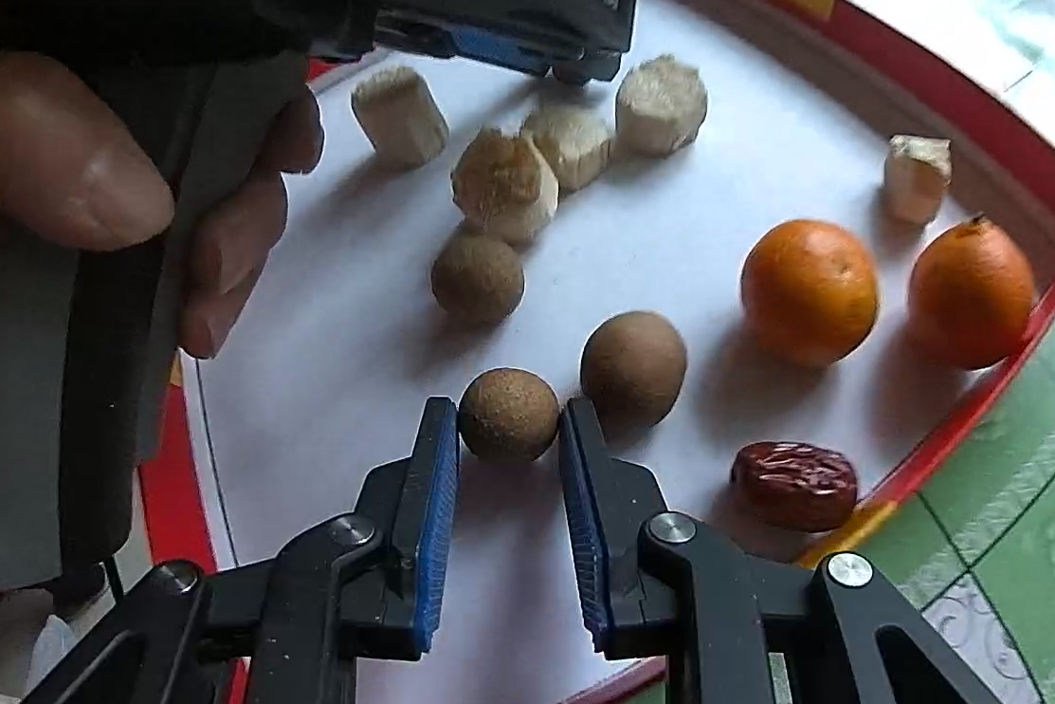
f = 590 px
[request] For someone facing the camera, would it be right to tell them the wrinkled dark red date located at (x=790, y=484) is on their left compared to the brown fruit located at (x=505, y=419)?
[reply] yes
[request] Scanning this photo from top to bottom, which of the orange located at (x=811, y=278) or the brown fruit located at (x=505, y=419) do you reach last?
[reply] the brown fruit
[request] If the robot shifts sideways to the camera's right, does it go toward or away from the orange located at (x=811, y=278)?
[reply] toward
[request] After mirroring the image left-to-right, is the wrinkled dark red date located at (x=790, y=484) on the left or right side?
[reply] left
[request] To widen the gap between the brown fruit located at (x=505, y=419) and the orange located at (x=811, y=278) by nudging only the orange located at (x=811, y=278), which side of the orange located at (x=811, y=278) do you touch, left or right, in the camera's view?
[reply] left
